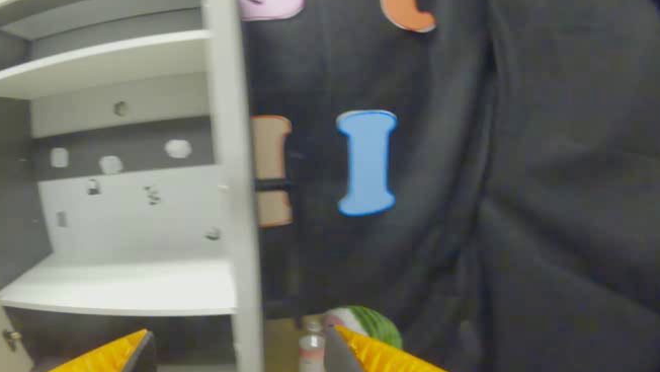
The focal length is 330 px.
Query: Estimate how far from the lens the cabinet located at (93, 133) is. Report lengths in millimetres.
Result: The camera is 527 millimetres from the cabinet located at (93, 133).
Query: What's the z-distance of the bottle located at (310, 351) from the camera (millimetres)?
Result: The bottle located at (310, 351) sits about 608 millimetres away.
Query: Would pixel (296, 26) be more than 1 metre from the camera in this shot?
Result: No.
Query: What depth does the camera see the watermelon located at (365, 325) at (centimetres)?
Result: About 66.5 centimetres.
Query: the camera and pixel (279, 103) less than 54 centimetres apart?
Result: No.
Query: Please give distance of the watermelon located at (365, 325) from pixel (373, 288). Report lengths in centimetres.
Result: 25.7 centimetres or so.
